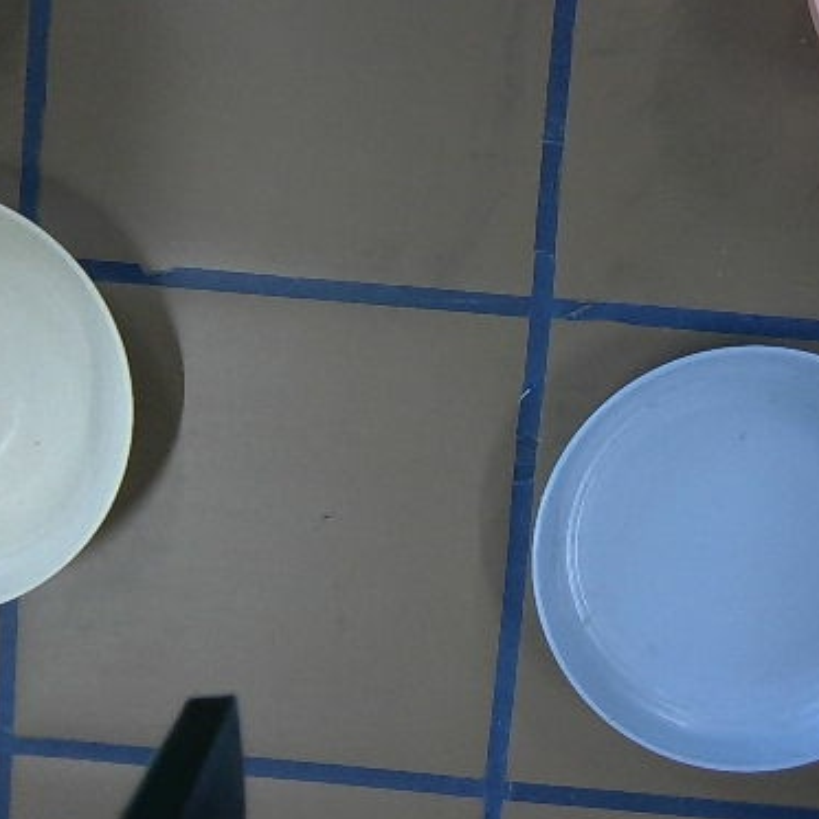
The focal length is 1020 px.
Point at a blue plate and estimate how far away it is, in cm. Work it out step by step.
Location: (752, 558)
Opposite edges: (752, 348), (752, 771)
Size in pixels = 771 - 348 = 423 px
Physical size ≈ 20.4 cm
Depth = focal length × physical size / size in pixels = 1020 × 20.4 / 423 = 49.2 cm
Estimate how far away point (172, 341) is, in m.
0.49
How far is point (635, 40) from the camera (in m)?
0.47
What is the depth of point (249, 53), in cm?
47.6
